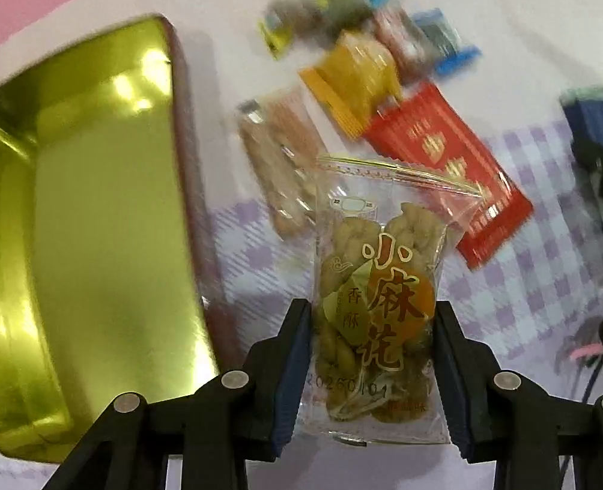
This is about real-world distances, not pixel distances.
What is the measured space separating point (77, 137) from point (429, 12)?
27.7 cm

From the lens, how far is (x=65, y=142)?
0.716 ft

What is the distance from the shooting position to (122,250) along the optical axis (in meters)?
0.207

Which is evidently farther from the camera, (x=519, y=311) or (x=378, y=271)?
(x=519, y=311)

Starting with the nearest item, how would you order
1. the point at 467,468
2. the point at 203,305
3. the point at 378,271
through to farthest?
the point at 378,271 < the point at 203,305 < the point at 467,468

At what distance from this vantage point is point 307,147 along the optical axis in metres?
0.191

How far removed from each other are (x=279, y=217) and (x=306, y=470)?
0.478ft

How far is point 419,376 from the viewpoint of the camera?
10.5 centimetres

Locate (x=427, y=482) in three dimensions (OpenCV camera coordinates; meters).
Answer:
(0.068, 0.146, 0.181)

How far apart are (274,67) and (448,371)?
213 mm

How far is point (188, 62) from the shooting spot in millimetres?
228

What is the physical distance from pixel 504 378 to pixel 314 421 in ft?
0.231

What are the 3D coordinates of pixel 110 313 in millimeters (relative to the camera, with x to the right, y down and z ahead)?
(-117, 42, 201)

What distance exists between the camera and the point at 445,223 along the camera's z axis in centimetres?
11.1

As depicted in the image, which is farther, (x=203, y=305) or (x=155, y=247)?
(x=155, y=247)

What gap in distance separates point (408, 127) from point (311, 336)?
146 millimetres

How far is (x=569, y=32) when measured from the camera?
0.756 ft

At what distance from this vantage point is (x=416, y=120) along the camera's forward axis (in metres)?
0.204

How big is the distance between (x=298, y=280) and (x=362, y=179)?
0.333 feet

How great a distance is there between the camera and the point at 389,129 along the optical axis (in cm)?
20.3

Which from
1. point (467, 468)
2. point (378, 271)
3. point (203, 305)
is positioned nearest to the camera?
point (378, 271)

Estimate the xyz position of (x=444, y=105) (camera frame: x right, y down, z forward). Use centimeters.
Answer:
(8.7, -8.7, 20.5)

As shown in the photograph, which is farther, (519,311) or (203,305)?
(519,311)
